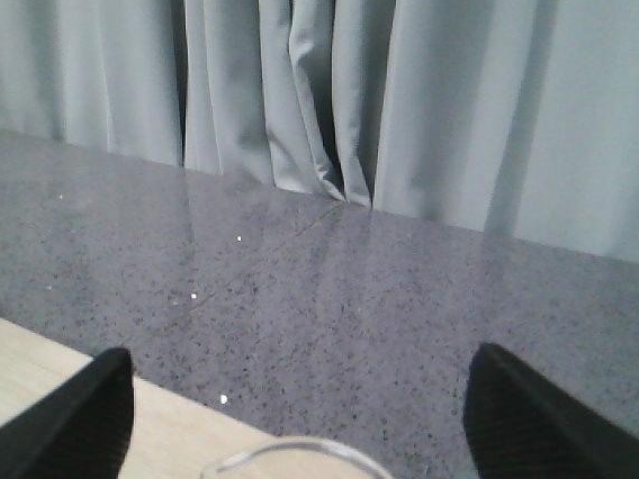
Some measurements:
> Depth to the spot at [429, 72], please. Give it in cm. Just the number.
47.0
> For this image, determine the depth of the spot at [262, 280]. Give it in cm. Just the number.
37.6
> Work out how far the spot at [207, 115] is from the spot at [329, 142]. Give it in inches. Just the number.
5.6
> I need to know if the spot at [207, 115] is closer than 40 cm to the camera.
No
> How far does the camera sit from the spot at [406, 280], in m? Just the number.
0.390
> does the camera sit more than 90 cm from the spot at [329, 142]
No
